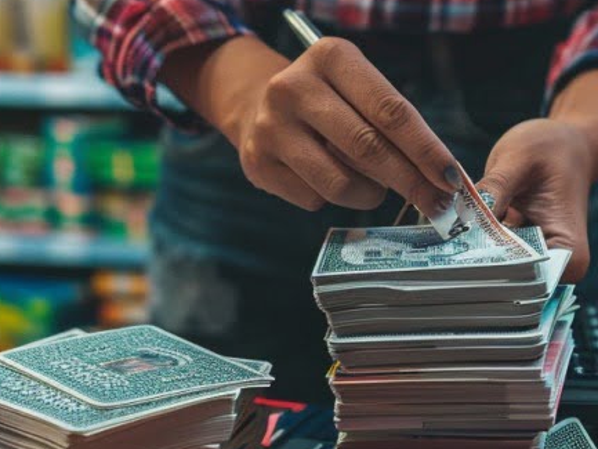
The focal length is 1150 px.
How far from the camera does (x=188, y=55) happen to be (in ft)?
3.68

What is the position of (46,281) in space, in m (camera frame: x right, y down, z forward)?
(-0.67, 0.15, 3.16)

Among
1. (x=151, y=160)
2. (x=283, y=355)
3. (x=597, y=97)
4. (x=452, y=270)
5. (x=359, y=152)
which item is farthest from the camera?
(x=151, y=160)

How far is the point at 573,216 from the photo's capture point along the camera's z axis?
2.98 ft

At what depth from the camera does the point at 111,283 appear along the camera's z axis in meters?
3.06

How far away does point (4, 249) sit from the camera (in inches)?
121

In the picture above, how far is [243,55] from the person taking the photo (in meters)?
1.05

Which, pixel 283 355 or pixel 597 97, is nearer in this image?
pixel 597 97

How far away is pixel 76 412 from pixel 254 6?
673 millimetres

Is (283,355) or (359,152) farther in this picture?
(283,355)

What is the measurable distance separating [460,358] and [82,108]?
8.42ft

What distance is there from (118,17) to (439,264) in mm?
561

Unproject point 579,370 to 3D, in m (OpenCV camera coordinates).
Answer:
(0.21, 0.11, 0.84)

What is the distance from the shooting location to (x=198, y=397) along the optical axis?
73 cm

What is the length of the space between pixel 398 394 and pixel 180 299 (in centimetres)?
66

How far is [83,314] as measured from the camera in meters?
3.17

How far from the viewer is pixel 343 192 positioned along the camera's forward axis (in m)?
0.86

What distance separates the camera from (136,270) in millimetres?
3036

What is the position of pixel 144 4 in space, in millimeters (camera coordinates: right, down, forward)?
(-146, -209, 1122)

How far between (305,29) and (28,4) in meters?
2.18

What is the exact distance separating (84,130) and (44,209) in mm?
251

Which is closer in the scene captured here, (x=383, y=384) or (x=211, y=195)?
(x=383, y=384)

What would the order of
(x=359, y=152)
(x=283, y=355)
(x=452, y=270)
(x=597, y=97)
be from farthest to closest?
(x=283, y=355)
(x=597, y=97)
(x=359, y=152)
(x=452, y=270)
